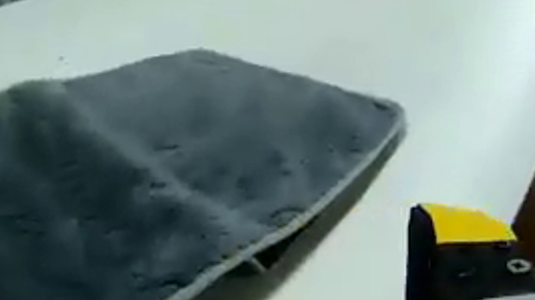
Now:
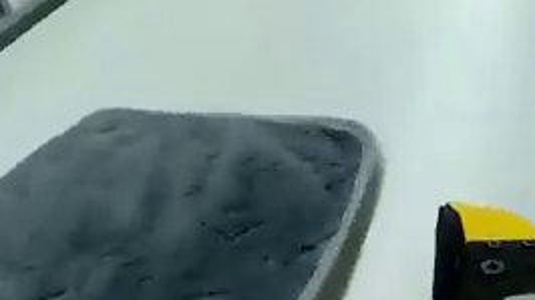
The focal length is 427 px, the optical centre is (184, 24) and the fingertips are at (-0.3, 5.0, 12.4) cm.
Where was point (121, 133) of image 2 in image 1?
[220, 68]
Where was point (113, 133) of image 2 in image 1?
[214, 66]
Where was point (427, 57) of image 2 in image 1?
[447, 88]
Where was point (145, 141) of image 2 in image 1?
[238, 77]
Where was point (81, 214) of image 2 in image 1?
[190, 105]
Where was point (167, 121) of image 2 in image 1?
[257, 70]
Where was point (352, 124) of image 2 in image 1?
[393, 103]
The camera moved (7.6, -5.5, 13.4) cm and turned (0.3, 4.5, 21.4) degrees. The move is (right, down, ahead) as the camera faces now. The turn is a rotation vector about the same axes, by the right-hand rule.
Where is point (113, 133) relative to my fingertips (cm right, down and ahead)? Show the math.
In image 1: (214, 66)
Lens distortion: small
Corrected for the turn = (214, 66) rotated by (-0.3, -4.5, -21.4) degrees = (195, 60)
Shift in x = 195 - 113 = 82 px
Pixels from centre = 195 - 184 = 11 px
Depth = (focal length * move right - pixels from centre * move ahead) / shift = (427 * 7.6 - 11 * 13.4) / 82 = (3245.2 - 147.4) / 82 = 3097.8 / 82 = 37.8 cm
Right of the camera: about -6.5 cm
Down from the camera: about 10.0 cm
From the fingertips = (right, down, depth) - fingertips = (-6.5, 10.0, 37.8) - (-0.3, 5.0, 12.4) = (-6.2, 5.0, 25.4) cm
Would closing now pinch that exact spot? no
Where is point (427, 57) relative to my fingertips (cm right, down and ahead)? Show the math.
In image 1: (447, 88)
Lens distortion: too large to triangulate
Estimated depth: about 25.7 cm
Right of the camera: about 16.6 cm
Down from the camera: about 2.3 cm
From the fingertips = (right, down, depth) - fingertips = (16.6, 2.3, 25.7) - (-0.3, 5.0, 12.4) = (16.9, -2.7, 13.3) cm
Would closing now pinch that exact spot? no
